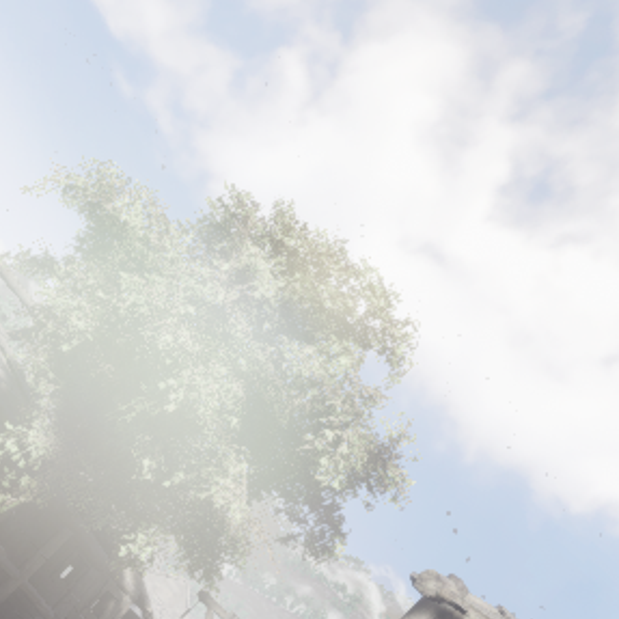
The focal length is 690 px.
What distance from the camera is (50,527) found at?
2395 cm

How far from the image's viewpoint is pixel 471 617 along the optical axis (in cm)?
1406

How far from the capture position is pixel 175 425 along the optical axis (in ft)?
42.4

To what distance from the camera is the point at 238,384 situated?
1589 cm

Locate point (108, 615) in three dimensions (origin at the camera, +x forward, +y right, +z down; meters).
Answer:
(27.01, -7.91, 12.02)

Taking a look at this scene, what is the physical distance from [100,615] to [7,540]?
602 cm

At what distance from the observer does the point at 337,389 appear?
15041 mm

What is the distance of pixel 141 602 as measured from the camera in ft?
92.9

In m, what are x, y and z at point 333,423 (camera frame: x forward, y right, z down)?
(14.31, 0.46, 2.37)

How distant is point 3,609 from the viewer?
2129 centimetres

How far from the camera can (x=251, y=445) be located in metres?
17.1

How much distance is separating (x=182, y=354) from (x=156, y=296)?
215 cm

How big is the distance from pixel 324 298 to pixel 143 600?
18211mm

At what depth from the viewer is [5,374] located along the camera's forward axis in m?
22.0

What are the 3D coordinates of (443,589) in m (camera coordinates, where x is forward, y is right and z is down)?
(14.29, 2.70, 5.74)
